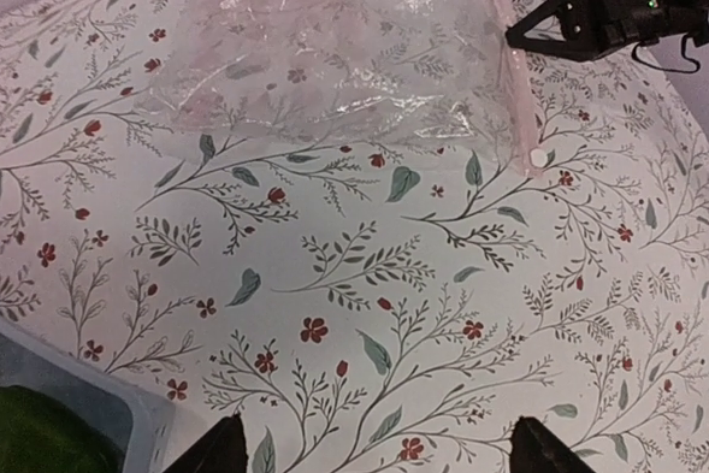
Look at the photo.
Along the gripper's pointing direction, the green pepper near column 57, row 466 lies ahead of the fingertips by 12 millimeters.
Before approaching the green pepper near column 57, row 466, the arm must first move 162 millimeters to the left and 79 millimeters down.
